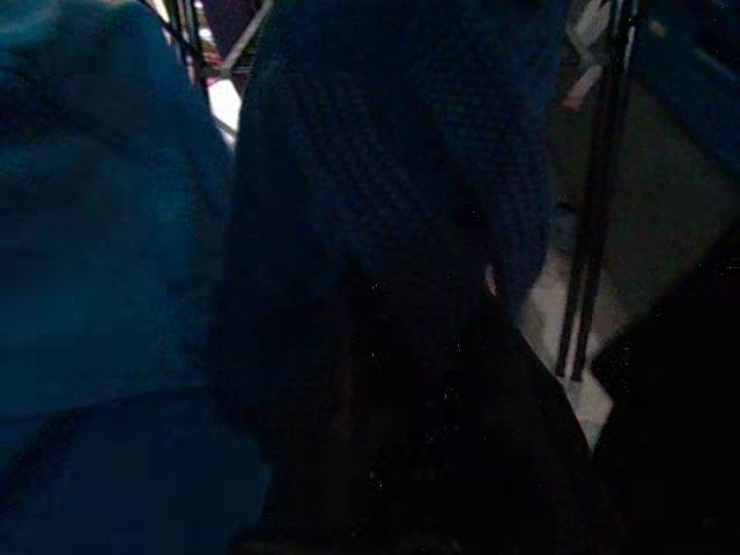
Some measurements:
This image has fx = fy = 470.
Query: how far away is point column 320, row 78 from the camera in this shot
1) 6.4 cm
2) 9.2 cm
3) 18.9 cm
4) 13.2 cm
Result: 1
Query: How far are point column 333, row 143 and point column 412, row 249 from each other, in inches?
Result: 0.7 in
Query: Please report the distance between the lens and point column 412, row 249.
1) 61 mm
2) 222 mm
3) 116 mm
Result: 1
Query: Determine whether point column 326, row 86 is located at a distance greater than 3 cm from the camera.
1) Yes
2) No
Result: 1
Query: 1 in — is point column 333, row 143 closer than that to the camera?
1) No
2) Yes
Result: 1
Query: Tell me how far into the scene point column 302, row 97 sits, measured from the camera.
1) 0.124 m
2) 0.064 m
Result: 2
